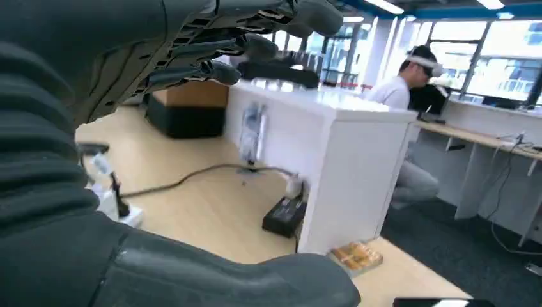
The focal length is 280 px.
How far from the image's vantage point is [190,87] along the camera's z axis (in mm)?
898
